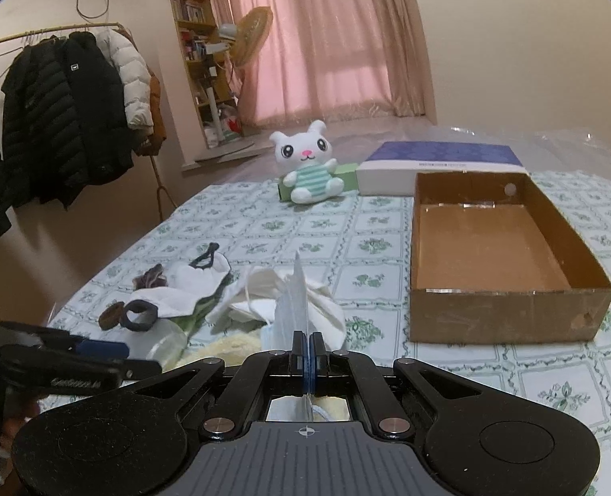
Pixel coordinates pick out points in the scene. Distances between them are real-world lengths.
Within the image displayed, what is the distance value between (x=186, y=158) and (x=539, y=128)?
199.3 centimetres

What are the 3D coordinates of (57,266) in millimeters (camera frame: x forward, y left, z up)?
(1045, 1158, -63)

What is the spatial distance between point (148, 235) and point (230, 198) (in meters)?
0.235

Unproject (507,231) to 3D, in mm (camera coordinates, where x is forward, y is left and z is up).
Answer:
(389, -313, 30)

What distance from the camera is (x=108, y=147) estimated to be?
2.837 feet

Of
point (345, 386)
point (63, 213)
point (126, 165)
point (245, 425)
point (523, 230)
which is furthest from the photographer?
point (63, 213)

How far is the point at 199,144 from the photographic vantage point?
1.833 meters

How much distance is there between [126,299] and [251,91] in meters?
2.106

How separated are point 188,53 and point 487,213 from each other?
222.4 cm

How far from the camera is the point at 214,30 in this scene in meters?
1.887

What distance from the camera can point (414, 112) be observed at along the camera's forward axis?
5.899ft

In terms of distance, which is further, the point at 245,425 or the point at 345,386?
the point at 345,386

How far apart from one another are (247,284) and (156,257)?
33.2 cm

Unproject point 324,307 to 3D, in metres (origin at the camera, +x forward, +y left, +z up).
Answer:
(0.279, -0.018, -0.056)

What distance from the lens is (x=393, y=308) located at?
31.5 cm

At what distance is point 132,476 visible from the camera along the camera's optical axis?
0.036 m

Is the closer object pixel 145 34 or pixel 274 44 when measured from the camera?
pixel 145 34

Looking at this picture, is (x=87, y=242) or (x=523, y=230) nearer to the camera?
(x=523, y=230)

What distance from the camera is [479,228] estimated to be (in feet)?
1.361

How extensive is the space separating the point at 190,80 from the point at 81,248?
127.1cm

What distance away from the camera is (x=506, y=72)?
97.2cm

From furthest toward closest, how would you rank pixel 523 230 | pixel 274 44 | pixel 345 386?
1. pixel 274 44
2. pixel 523 230
3. pixel 345 386

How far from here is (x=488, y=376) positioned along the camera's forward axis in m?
0.208
